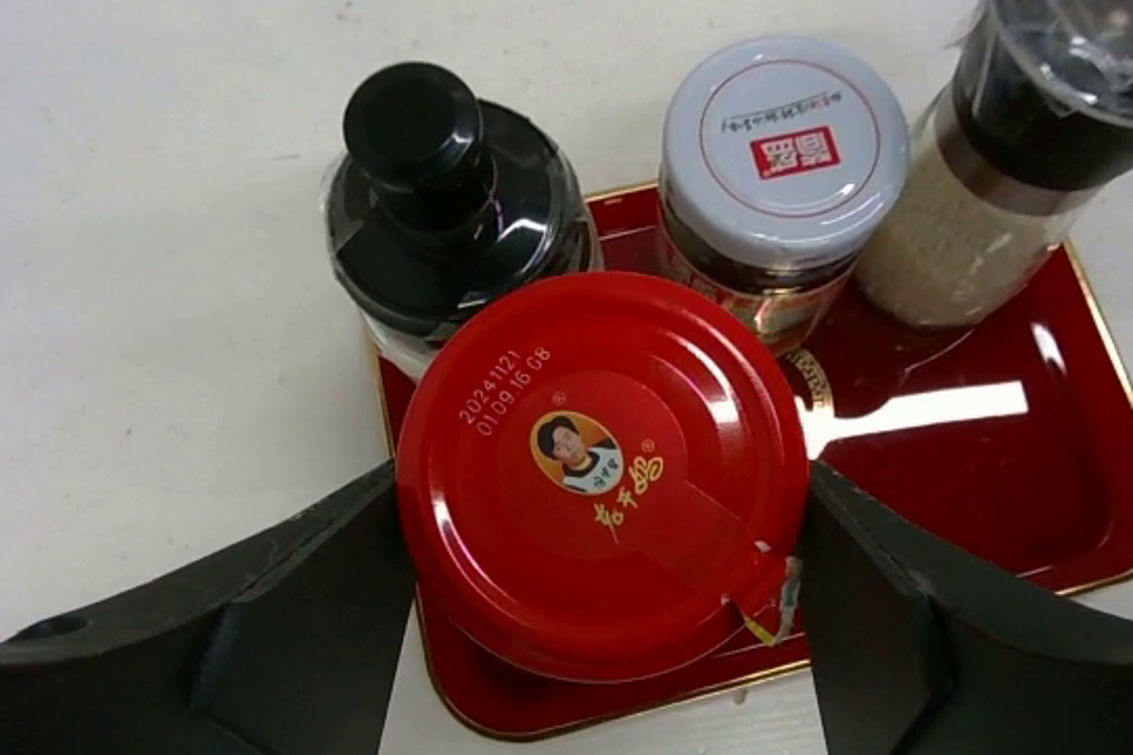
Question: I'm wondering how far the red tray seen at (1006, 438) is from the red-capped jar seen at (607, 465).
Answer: My estimate is 20.0 centimeters.

